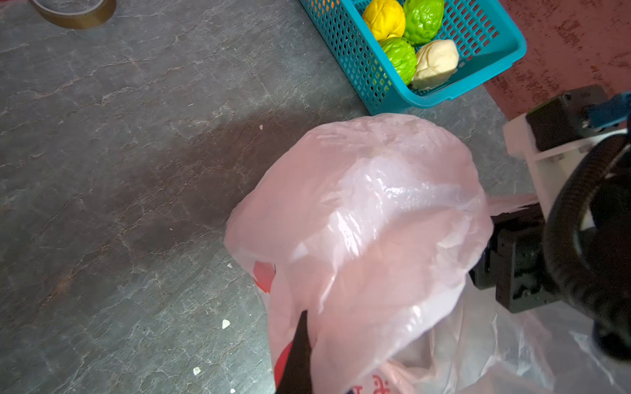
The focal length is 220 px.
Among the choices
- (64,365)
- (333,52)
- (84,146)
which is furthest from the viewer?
(333,52)

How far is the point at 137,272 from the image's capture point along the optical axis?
0.811ft

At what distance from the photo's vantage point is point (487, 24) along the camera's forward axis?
35.9 cm

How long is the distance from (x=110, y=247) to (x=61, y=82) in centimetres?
21.0

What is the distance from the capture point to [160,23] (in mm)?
328

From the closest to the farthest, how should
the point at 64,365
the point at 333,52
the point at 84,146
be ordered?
the point at 64,365
the point at 84,146
the point at 333,52

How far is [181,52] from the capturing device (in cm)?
32.4

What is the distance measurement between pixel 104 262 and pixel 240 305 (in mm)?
153

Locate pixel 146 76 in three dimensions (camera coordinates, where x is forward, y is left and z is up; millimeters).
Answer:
(303, 229, 152)

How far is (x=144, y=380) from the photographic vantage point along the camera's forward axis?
0.226m

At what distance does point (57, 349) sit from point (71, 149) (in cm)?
20.1

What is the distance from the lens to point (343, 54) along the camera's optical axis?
35.0cm

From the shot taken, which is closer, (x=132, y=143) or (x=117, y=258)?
(x=117, y=258)

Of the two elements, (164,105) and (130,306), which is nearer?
(130,306)

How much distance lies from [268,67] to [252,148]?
134 mm

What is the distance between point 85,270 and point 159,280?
7.3 cm

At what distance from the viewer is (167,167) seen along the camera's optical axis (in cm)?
28.1

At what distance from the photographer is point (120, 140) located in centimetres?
27.6

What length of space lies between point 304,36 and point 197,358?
458 mm

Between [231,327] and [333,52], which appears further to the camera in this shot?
[333,52]

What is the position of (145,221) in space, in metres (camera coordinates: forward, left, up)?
(0.261, 0.198, -0.029)

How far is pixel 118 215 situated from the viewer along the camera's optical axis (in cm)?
25.6

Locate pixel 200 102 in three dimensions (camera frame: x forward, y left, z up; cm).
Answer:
(31.1, 15.9, 12.2)
